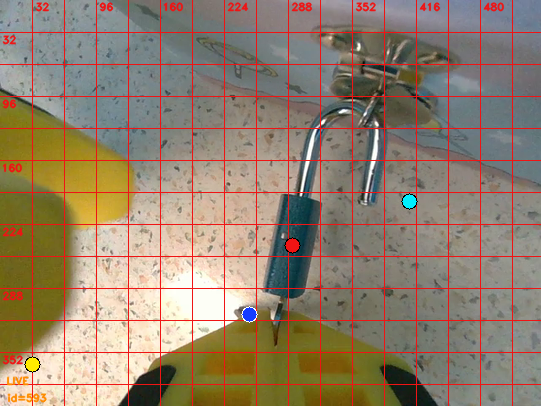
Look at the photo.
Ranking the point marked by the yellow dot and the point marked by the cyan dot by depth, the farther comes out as the point marked by the yellow dot.
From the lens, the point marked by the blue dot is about 8.8 cm away.
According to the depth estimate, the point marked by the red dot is 7.8 cm from the camera.
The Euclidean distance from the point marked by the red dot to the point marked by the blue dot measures 2.5 cm.
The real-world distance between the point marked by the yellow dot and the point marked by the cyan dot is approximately 18.3 cm.
